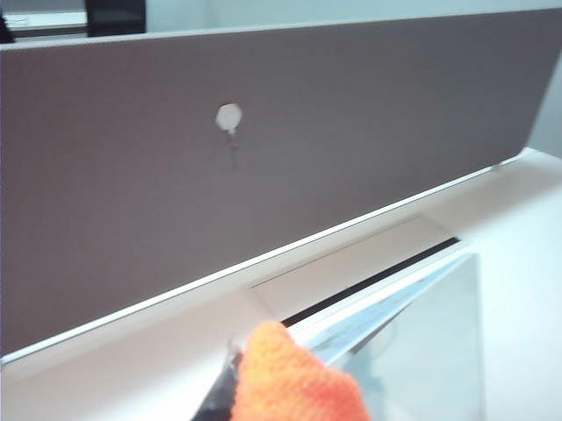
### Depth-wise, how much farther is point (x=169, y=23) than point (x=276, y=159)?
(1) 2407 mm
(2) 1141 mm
1

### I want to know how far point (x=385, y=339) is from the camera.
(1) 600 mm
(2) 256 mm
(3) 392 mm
2

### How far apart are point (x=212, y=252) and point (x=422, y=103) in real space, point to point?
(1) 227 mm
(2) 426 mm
2

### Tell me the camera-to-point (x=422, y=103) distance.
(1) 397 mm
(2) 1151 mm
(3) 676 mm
3

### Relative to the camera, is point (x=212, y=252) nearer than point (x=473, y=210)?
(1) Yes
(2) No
1

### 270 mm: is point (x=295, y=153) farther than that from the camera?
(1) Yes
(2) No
1

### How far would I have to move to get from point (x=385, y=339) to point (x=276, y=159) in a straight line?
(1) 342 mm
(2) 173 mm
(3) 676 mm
1

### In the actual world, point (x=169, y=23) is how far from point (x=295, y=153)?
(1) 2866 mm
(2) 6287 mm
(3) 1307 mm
1

